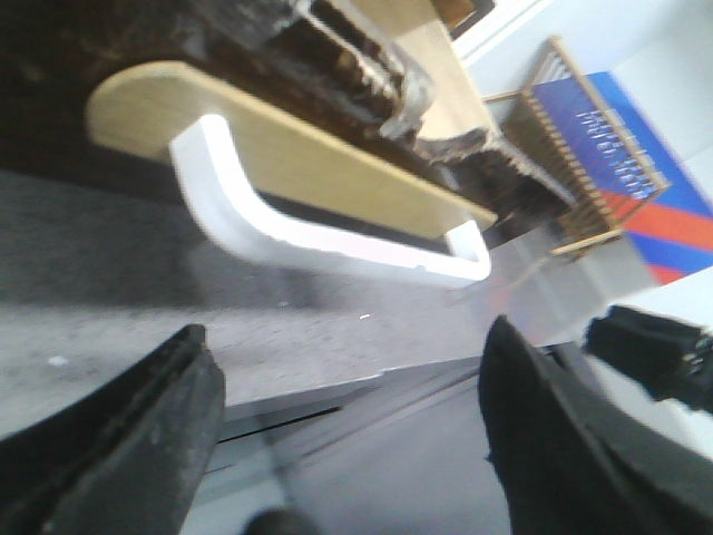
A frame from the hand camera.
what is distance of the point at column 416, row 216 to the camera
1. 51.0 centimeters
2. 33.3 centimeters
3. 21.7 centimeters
3.
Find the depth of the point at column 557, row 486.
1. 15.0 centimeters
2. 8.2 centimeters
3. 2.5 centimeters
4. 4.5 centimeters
2.
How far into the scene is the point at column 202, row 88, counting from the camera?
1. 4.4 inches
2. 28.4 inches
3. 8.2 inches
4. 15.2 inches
1.
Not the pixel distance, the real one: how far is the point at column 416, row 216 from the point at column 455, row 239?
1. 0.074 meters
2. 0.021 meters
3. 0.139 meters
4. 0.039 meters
4.
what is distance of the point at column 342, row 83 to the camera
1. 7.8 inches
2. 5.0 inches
2.
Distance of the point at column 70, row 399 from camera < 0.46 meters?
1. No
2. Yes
2.
